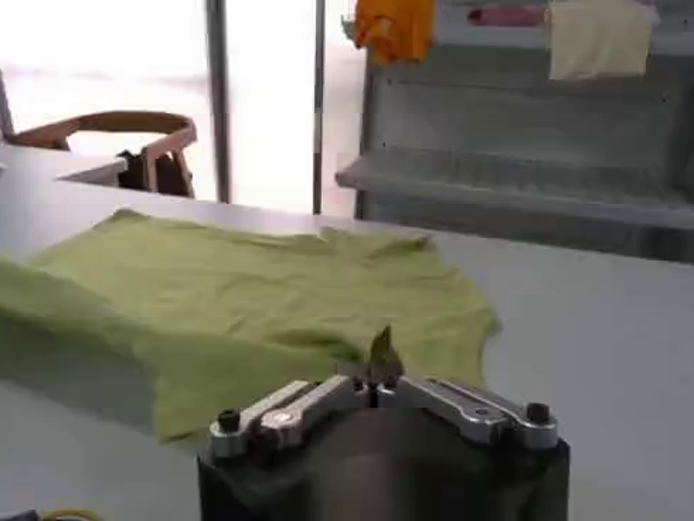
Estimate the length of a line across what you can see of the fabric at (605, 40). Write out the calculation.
Physical size ≈ 19.2 cm
Edges: (551, 40), (649, 40)
Size in pixels = 649 − 551 = 98 px
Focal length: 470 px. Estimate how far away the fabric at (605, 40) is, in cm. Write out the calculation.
Depth = focal length × physical size ÷ size in pixels = 470 × 19.2 ÷ 98 = 92.1 cm
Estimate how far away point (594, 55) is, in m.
0.993
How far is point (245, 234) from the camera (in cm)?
62.7
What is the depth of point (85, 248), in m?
0.564
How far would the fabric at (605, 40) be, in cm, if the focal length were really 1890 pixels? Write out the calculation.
Depth = focal length × physical size ÷ size in pixels = 1890 × 19.2 ÷ 98 = 370.3 cm
